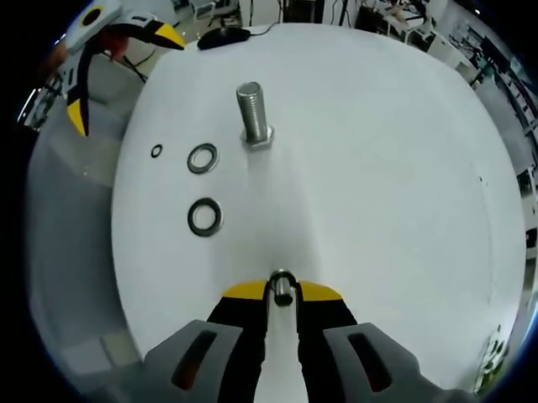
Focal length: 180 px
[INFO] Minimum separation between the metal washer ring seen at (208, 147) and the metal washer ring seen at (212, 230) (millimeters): 26 millimeters
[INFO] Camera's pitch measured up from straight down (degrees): 16°
